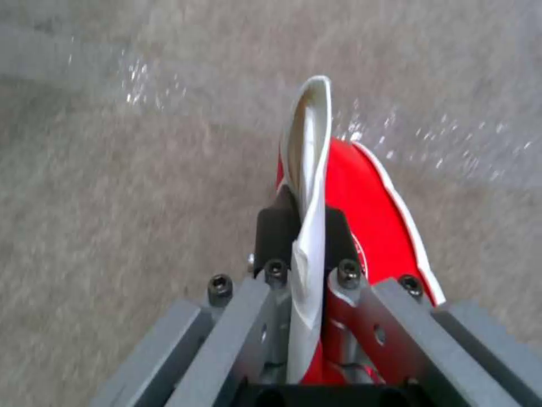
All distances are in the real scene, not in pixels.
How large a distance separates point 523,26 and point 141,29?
376mm

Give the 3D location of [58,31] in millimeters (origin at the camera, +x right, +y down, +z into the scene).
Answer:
(-216, -127, 282)

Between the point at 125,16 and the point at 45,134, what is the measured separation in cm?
12.4

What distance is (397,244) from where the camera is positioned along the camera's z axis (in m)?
0.169

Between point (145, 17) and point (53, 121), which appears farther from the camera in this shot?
point (145, 17)

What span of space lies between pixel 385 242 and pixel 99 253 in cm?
19.2

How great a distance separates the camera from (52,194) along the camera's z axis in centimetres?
21.3

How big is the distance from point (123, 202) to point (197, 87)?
9.8 centimetres

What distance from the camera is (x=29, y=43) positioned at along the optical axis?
27.5 cm

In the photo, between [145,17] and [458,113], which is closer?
[458,113]

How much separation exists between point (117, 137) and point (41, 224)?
0.072 metres

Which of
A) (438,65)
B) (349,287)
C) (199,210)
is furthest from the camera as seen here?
(438,65)

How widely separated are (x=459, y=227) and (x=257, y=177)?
147mm

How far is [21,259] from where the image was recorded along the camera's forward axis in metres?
0.194

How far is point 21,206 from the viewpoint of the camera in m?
0.210

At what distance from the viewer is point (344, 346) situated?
98 millimetres

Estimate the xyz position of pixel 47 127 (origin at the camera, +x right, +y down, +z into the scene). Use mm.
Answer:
(-190, -46, 236)

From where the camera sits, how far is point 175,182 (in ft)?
0.705

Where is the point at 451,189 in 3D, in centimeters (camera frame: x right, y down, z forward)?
(13.5, -0.5, 20.5)

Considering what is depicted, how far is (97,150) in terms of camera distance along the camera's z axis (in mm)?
227

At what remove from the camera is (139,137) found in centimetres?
23.1

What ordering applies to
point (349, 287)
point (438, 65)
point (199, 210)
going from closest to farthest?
point (349, 287)
point (199, 210)
point (438, 65)

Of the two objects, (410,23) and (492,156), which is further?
(410,23)
